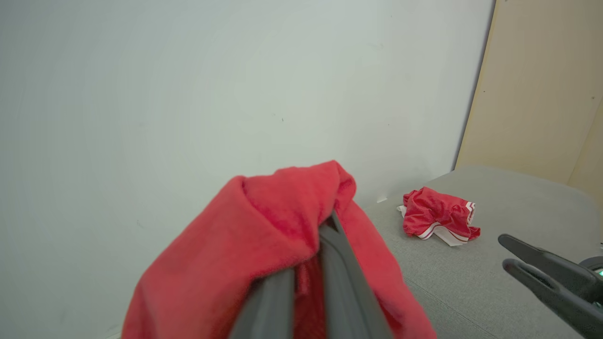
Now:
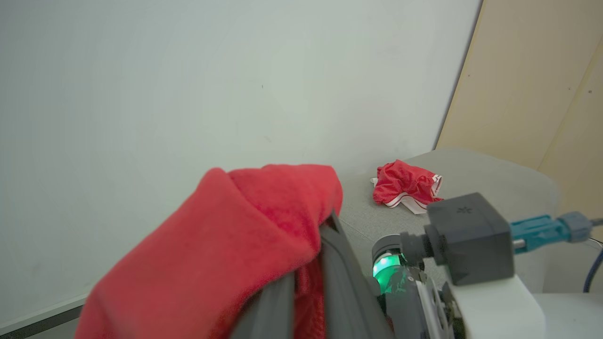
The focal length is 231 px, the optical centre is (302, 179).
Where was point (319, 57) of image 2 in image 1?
[336, 87]
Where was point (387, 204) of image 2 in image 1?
[419, 236]
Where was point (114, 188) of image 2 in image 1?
[139, 229]
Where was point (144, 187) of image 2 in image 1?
[168, 226]
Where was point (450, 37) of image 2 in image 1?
[461, 58]
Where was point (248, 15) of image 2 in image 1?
[268, 54]
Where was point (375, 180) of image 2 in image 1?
[402, 208]
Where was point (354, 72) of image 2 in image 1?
[370, 99]
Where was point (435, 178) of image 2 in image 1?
[469, 206]
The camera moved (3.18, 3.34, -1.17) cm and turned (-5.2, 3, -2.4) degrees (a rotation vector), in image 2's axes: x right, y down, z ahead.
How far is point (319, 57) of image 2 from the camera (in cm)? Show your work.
In image 1: (336, 87)
Lens distortion: small
Without the rotation = (336, 87) rotated by (5.2, -3, 2.4) degrees = (329, 64)
Disparity in x = 329 - 319 = 10 px
Pixels from centre = 329 - 302 = 27 px
Depth = (focal length · move right - pixels from centre · move ahead) / disparity = (231 · 3.18 - 27 · (-1.17)) / 10 = (734.58 - (-31.59)) / 10 = 766.17 / 10 = 76.6 cm
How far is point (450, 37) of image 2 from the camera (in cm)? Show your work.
In image 1: (461, 58)
Lens distortion: small
Without the rotation = (461, 58) rotated by (5.2, -3, 2.4) degrees = (457, 42)
Disparity in x = 457 - 450 = 7 px, too small to triangulate
Depth by eye ≈ 122.5 cm
